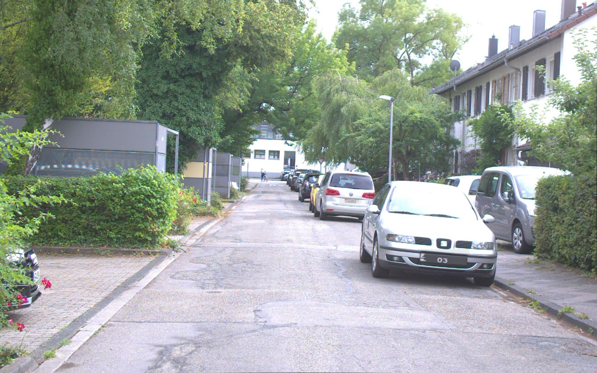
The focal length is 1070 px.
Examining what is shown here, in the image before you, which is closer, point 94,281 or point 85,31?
point 94,281

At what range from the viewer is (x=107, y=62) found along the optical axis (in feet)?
61.5

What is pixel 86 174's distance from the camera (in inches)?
782

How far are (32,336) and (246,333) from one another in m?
1.93

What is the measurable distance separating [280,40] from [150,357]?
83.2 ft

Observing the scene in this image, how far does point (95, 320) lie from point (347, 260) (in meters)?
8.09

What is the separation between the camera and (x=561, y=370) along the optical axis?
883cm

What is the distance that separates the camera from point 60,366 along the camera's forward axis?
815 centimetres

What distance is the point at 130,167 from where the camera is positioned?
1964 centimetres

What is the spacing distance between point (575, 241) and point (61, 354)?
10653mm

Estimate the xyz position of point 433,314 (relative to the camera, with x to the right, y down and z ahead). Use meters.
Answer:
(1.51, 1.44, 11.75)

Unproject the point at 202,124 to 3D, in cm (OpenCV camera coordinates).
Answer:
(-294, -183, 3351)

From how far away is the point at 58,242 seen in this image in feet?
59.8

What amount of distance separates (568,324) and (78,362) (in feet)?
19.3

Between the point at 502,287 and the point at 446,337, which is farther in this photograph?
the point at 502,287

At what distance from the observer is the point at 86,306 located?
11.4 metres

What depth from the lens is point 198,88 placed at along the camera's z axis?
33.8 metres

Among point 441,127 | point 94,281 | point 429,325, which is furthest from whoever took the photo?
point 441,127

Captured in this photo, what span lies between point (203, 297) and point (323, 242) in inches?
389

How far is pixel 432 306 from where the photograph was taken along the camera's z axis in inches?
489

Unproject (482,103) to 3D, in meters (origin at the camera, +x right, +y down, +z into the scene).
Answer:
(8.46, -3.58, 48.37)

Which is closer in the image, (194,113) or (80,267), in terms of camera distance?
(80,267)

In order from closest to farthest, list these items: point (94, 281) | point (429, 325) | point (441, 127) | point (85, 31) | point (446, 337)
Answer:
point (446, 337) → point (429, 325) → point (94, 281) → point (85, 31) → point (441, 127)
